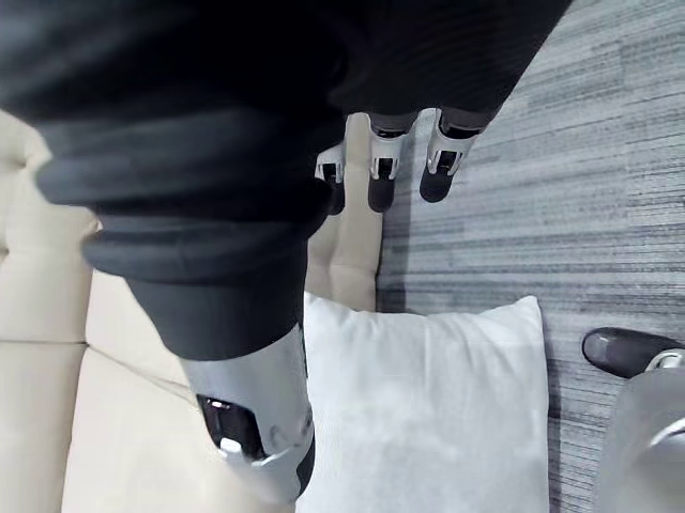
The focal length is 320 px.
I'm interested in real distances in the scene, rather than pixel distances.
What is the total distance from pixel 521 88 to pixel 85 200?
771 mm

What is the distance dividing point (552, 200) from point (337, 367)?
1.545ft

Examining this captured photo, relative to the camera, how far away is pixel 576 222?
530 mm

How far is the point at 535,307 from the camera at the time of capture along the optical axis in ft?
1.710

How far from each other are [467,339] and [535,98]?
0.474 meters

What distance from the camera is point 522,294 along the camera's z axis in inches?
21.28

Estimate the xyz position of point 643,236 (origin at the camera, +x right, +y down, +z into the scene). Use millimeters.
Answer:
(464, -49, 479)

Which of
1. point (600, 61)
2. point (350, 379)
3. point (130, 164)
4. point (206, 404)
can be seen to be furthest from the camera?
point (600, 61)

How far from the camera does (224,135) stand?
45 mm

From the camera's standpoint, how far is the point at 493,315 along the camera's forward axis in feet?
1.742

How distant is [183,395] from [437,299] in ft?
1.522

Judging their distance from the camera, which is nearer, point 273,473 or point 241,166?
point 241,166

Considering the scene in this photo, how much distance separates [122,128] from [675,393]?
362 millimetres

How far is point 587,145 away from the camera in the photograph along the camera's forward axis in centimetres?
54.1

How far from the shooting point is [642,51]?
510mm

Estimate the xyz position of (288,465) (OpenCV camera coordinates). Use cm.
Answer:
(-1.1, 4.7, 7.7)

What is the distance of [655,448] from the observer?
17.7 cm

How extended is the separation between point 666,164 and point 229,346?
68.5 centimetres

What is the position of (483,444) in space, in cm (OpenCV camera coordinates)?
(18.4, 21.6, 39.7)

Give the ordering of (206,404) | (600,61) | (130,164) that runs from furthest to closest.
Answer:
(600,61) → (206,404) → (130,164)

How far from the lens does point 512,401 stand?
443 millimetres

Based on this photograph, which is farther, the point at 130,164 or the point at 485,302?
the point at 485,302

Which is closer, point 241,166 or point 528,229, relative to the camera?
point 241,166
